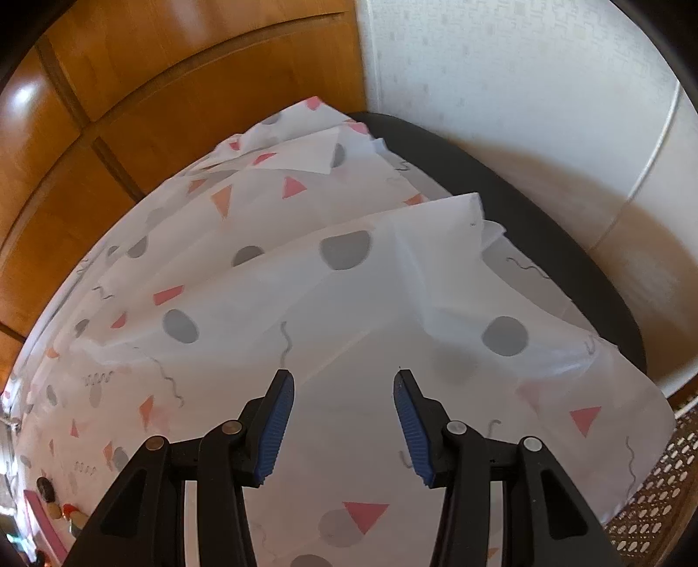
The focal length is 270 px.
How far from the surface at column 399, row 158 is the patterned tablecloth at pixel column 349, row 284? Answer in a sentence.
My estimate is 19.0 centimetres.
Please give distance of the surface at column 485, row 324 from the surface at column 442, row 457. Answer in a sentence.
My estimate is 10.1 centimetres.
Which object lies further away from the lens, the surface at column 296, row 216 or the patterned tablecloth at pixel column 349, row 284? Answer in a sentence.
That would be the surface at column 296, row 216.
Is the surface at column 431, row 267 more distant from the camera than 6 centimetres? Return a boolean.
True
